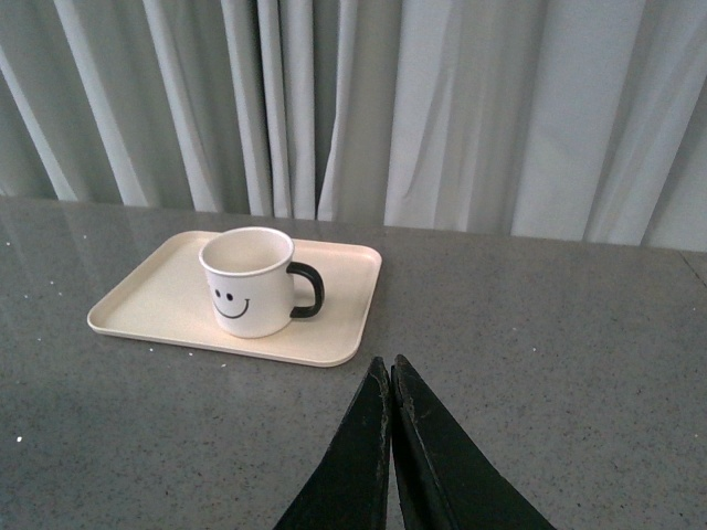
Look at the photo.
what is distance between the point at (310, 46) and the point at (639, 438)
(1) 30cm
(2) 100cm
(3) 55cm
(3) 55cm

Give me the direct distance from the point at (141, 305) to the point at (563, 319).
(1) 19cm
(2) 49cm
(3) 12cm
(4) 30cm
(2) 49cm

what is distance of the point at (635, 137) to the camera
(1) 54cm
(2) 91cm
(1) 54cm

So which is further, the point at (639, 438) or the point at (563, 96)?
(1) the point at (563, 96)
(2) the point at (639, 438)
(1) the point at (563, 96)

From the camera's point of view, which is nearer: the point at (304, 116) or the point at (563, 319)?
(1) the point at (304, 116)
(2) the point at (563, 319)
(2) the point at (563, 319)

